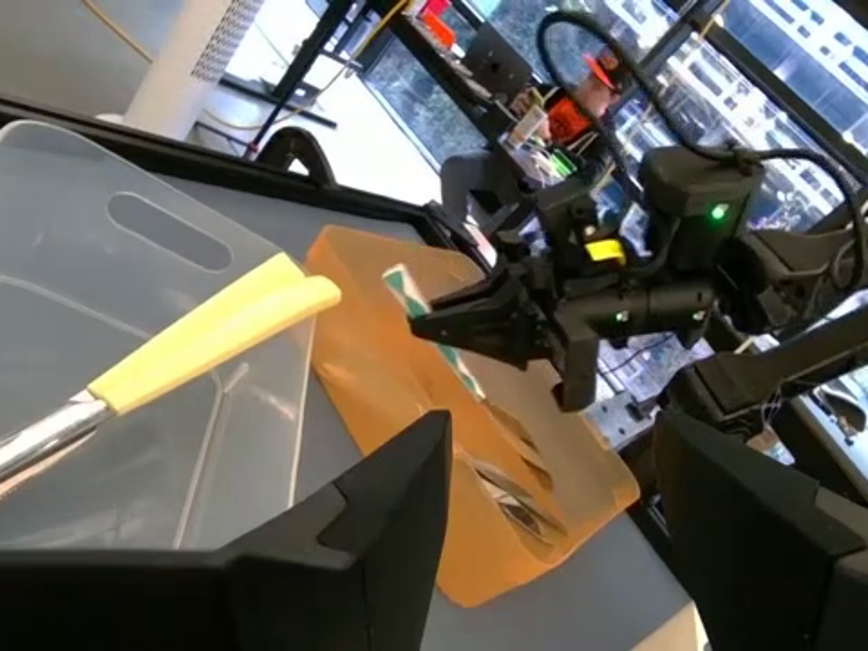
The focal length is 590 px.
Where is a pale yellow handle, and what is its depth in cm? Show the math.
Position in the image: (272, 297)
Endpoints: (93, 392), (310, 277)
Apparent size = √((310 − 93)² + (392 − 277)²) = 246 px
Real size ≈ 10.1 cm
Distance from the camera = focal length × real size ÷ apparent size = 590 × 10.1 ÷ 246 = 24.2 cm
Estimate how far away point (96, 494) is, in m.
0.236
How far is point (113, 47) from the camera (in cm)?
209.0
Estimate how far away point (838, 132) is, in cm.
297.0
